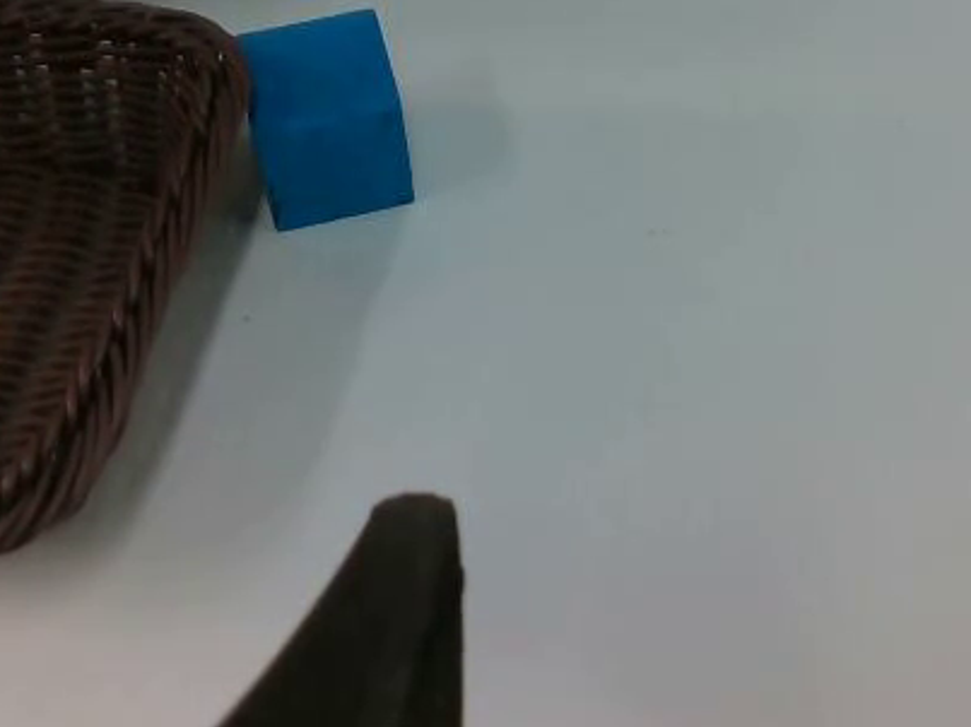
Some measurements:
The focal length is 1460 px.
Physically, the blue cube is about 6.8 centimeters in length.
In reality, the blue cube is 4.8 centimeters wide.
